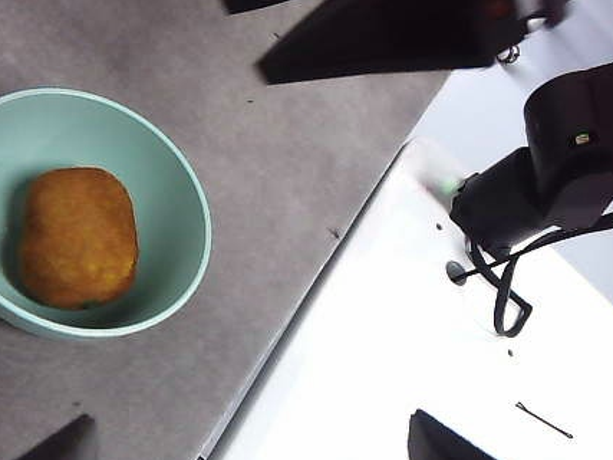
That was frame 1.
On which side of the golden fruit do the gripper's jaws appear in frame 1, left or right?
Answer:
Right
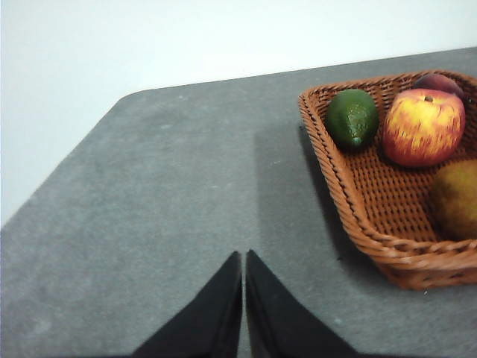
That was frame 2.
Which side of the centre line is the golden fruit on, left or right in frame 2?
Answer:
Right
